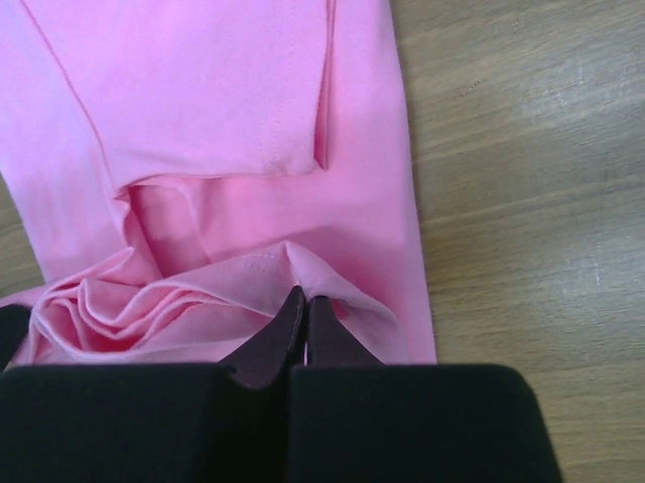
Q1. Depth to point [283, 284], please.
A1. 16.9 cm.

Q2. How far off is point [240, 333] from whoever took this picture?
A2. 17.1 cm.

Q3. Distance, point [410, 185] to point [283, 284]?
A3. 6.7 cm.

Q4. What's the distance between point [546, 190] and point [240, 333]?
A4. 13.5 cm.

